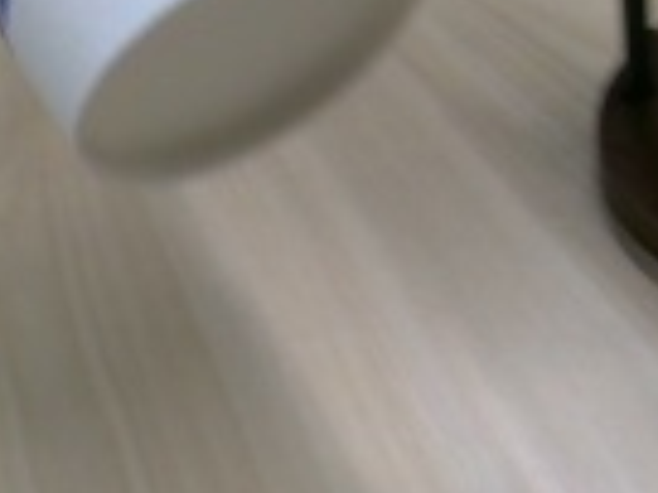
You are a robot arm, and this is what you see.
For the point at column 612, row 360 versus the point at column 278, row 200, closer to the camera is the point at column 612, row 360.
The point at column 186, row 369 is at a depth of 23.7 cm.
The scene depth at the point at column 636, row 181 is 23.2 cm.
The distance between the camera and the point at column 26, row 311 comes out to 26.2 cm.
From where the picture was taken, the point at column 94, row 398 is about 23.6 cm away.
The real-world distance between the point at column 612, row 360 and the point at column 321, row 263 is approximately 7.2 cm.
The distance from the camera to the point at column 321, row 263 is 25.1 cm.
